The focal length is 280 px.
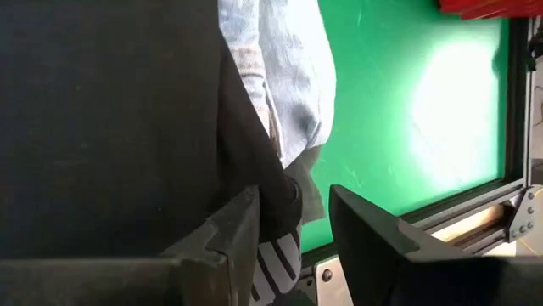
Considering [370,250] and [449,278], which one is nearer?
[449,278]

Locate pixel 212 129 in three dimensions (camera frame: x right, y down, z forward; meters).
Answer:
(-0.025, -0.010, 0.119)

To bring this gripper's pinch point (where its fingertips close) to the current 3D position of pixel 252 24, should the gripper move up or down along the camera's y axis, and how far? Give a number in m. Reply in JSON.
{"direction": "up", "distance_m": 0.075}

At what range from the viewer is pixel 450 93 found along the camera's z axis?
0.29 metres

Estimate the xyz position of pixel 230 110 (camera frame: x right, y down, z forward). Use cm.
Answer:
(-1.7, -1.8, 11.8)

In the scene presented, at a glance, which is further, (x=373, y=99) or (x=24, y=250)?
(x=373, y=99)

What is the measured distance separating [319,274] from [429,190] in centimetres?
16.1

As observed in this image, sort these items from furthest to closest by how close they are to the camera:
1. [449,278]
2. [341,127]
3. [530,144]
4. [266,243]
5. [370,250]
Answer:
[530,144] → [341,127] → [266,243] → [370,250] → [449,278]

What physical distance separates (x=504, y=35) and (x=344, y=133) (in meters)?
0.27

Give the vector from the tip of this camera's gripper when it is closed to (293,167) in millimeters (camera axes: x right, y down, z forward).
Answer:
(3, -11, 51)

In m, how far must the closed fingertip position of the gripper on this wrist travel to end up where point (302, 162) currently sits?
0.06

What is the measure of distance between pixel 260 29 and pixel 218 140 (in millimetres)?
58

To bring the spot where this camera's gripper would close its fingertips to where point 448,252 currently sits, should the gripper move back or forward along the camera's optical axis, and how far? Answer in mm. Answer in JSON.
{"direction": "back", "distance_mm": 52}

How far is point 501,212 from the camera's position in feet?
1.14

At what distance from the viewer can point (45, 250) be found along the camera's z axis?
108 mm

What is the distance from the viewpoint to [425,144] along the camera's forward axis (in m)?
0.28

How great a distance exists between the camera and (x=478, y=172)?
0.33 metres

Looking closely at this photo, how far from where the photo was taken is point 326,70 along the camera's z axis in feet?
0.48

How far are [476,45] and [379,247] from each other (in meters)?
0.34

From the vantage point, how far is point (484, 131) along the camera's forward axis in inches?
12.88

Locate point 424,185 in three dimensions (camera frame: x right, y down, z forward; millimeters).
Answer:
(161, 33, 284)

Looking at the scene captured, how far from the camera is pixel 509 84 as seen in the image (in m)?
0.34

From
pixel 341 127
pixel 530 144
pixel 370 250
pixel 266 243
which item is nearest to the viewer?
pixel 370 250

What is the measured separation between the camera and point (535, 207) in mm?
353

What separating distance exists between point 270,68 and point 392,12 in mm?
177

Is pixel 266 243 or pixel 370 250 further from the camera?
pixel 266 243
